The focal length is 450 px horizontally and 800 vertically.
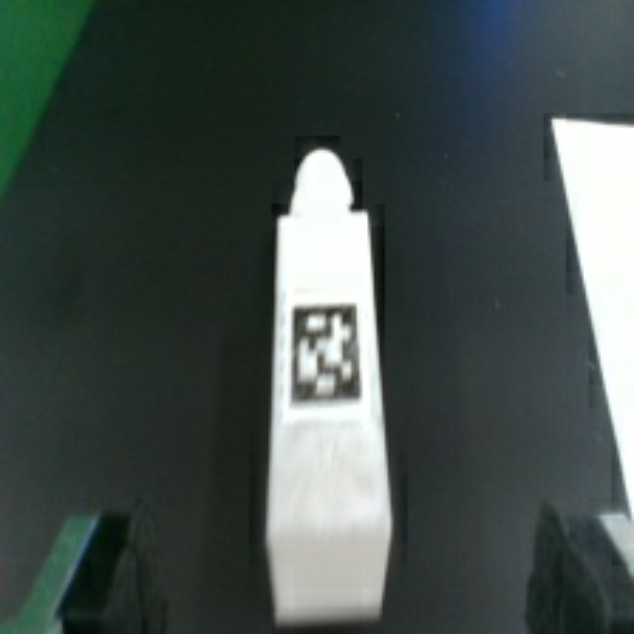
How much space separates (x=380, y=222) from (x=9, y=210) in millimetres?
170

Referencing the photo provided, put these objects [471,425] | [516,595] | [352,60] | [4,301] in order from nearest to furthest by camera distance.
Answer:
1. [516,595]
2. [471,425]
3. [4,301]
4. [352,60]

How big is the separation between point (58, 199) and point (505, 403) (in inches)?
7.91

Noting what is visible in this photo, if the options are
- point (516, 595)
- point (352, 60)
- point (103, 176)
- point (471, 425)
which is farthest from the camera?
point (352, 60)

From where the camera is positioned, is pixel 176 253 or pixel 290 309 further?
pixel 176 253

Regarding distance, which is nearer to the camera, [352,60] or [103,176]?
[103,176]

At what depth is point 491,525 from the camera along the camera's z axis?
0.482 feet

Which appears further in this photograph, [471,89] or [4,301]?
[471,89]

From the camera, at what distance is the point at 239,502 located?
152 millimetres

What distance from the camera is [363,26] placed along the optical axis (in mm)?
259

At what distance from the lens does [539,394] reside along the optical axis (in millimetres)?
165

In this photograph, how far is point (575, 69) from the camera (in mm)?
241

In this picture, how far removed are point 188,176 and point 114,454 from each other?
0.085 m

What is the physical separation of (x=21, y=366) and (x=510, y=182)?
0.212 m

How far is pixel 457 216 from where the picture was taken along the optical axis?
0.658 ft

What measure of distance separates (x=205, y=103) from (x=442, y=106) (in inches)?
4.86

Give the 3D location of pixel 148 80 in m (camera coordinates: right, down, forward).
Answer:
(-0.093, -0.070, 0.242)

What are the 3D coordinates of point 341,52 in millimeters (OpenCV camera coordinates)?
(11, -82, 250)

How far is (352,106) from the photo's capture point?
0.232 m

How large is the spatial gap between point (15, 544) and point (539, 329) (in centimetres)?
19.3

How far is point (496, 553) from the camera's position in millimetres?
143

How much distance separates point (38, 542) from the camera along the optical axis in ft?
0.484

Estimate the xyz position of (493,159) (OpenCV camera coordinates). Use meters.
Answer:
(0.082, -0.041, 0.214)
